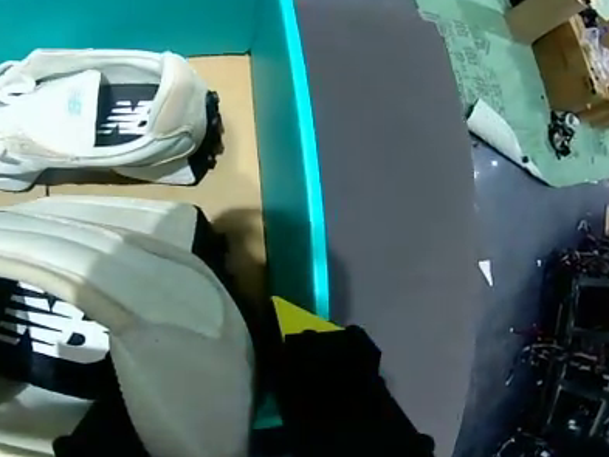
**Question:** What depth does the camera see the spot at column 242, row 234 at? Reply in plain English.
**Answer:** 29.5 cm.

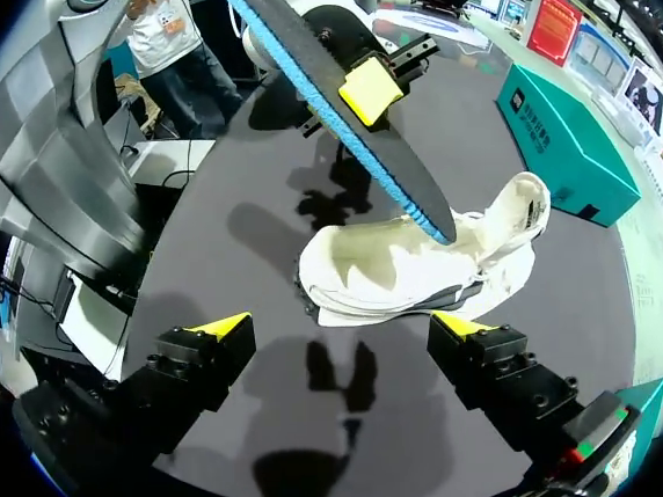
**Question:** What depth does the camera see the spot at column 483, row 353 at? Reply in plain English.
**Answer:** 6.6 cm.

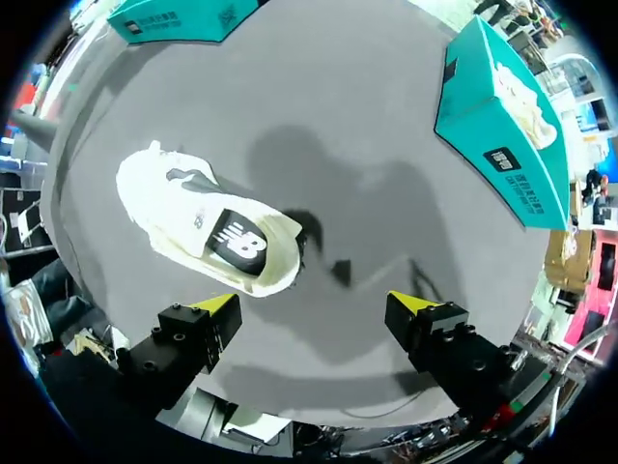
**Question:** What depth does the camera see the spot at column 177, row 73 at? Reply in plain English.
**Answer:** 22.8 cm.

